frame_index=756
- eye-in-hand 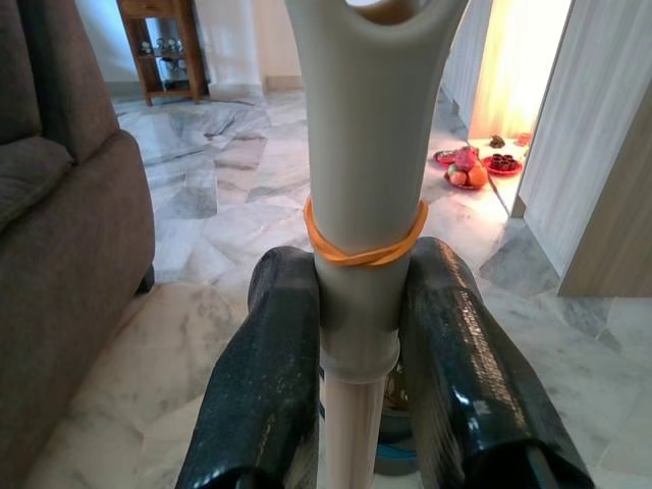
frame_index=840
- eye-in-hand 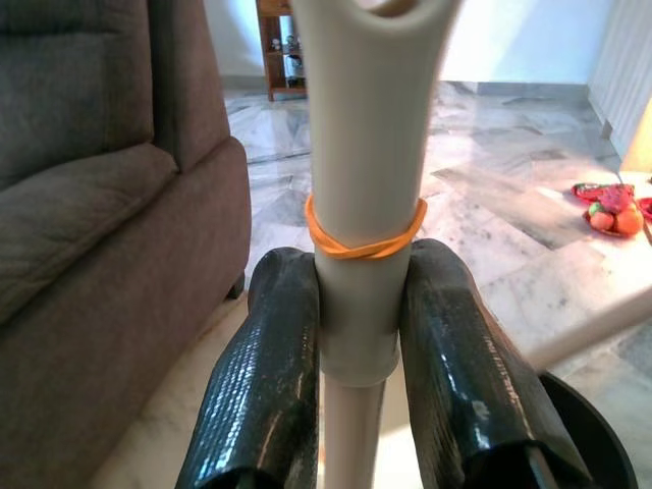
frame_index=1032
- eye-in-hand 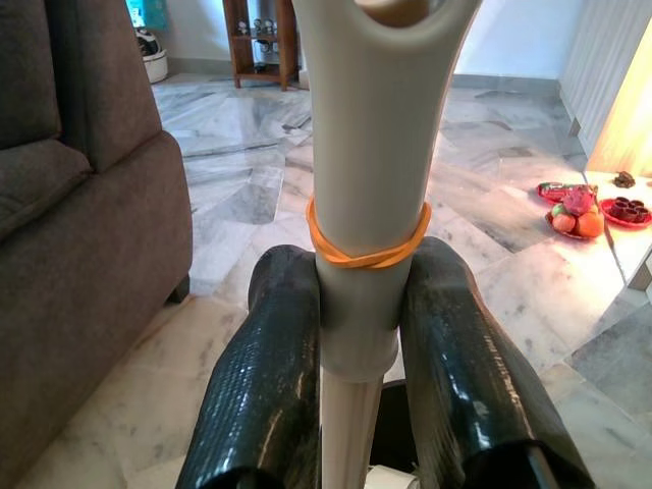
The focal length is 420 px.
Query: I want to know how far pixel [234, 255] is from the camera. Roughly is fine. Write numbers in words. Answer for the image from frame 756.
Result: one hundred thirty-five centimetres
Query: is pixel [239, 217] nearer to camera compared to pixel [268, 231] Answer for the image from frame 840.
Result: yes
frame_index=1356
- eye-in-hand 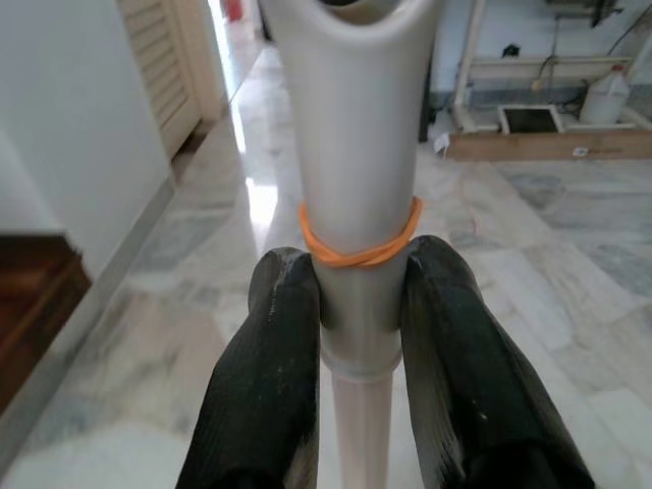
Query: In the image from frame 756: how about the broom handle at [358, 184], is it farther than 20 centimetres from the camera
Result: no
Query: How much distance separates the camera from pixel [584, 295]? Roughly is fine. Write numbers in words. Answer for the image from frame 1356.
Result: one hundred seven centimetres
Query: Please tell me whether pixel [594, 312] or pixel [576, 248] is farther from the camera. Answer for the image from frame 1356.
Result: pixel [576, 248]
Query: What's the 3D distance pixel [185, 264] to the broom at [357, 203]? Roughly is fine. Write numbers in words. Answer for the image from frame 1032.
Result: one hundred three centimetres
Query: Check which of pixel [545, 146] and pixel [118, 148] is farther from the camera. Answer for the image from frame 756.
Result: pixel [545, 146]
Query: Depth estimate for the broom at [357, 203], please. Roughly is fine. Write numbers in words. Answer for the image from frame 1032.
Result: seven centimetres
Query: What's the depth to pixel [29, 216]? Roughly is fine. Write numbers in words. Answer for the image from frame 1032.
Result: sixty centimetres
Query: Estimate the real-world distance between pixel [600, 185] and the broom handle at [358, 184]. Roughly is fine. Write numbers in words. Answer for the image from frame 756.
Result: one hundred eight centimetres
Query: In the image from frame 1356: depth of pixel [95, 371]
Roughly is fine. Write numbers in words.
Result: ninety-five centimetres
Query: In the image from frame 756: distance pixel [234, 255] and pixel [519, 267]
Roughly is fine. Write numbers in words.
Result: eighty-eight centimetres
